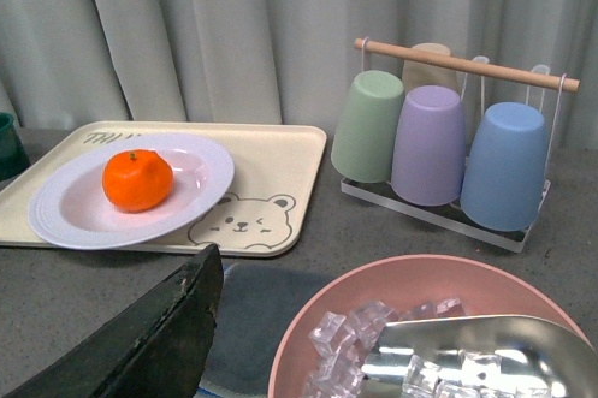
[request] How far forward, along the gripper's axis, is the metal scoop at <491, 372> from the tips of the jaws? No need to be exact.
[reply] 0.11 m
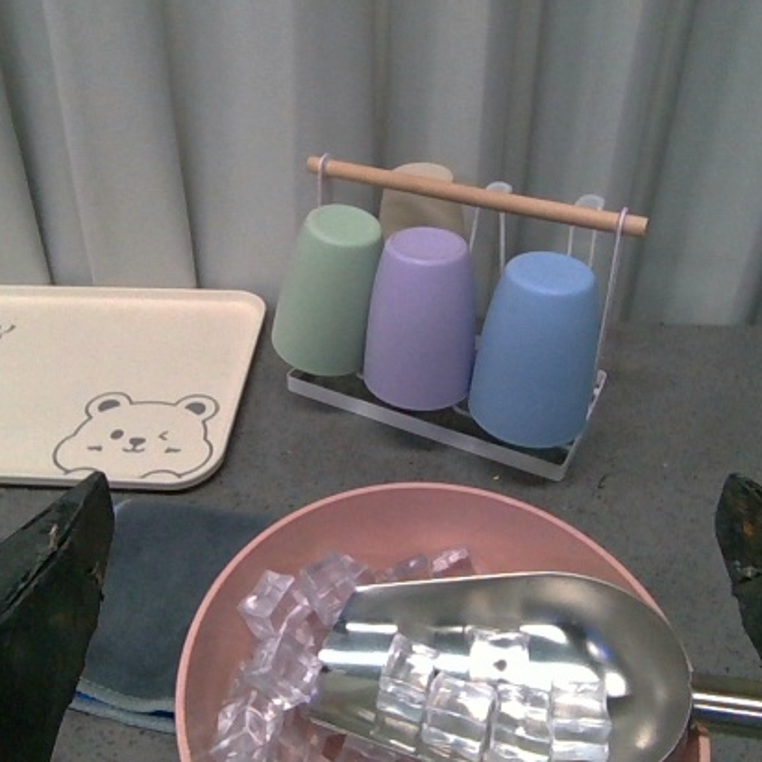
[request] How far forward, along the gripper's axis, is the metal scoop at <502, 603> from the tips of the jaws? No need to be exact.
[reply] 0.14 m
